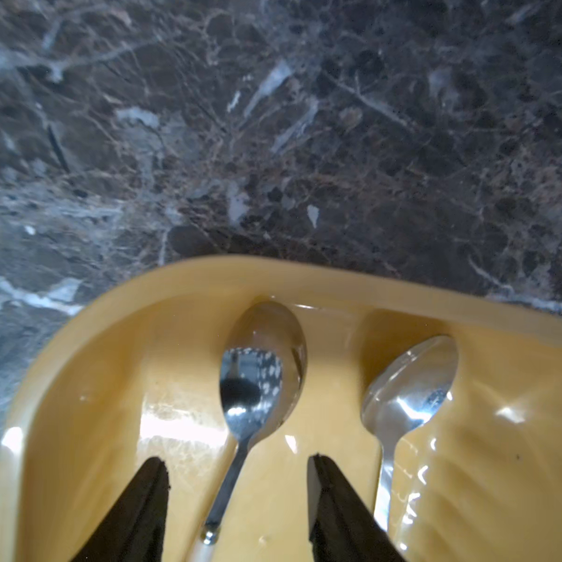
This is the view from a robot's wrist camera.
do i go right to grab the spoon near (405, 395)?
yep
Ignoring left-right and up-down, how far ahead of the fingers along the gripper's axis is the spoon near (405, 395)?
That'd be 29 millimeters.
